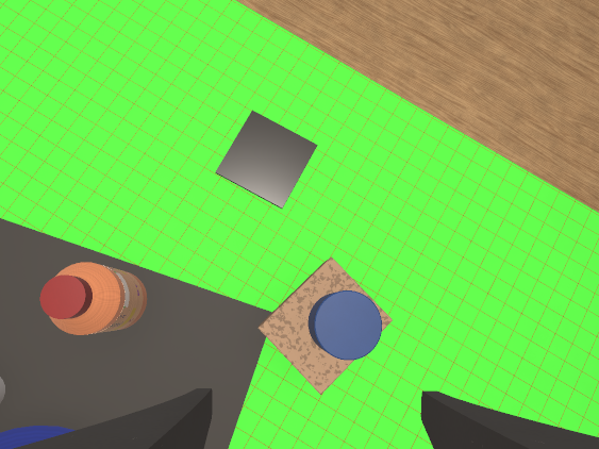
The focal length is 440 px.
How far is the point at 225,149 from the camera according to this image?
45.0cm

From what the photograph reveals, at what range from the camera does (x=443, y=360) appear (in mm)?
429

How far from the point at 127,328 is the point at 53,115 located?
8.92 inches

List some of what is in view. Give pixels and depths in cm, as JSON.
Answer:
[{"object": "cylinder", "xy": [345, 325], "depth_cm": 32.4}, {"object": "tile", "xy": [266, 159], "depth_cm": 44.7}, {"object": "box", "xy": [296, 325], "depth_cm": 36.5}, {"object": "bottle", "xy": [93, 299], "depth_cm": 31.3}]

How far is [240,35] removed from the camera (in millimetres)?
476

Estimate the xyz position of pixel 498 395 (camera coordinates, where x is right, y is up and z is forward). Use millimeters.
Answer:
(193, -166, 427)

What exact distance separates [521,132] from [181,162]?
4.408 ft

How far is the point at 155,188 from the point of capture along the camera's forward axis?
436 millimetres

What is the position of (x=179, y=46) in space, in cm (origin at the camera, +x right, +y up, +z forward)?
(-12.7, 18.8, 46.7)

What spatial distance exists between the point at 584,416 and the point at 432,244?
0.723 feet

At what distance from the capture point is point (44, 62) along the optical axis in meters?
0.451

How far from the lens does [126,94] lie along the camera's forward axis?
45.2 centimetres

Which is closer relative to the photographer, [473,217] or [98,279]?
[98,279]

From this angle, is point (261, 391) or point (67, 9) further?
point (67, 9)

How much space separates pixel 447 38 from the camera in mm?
1502

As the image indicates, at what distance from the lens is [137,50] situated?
1.517ft

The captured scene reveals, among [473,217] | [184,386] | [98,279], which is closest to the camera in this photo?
[98,279]

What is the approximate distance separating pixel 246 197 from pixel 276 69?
0.470 ft
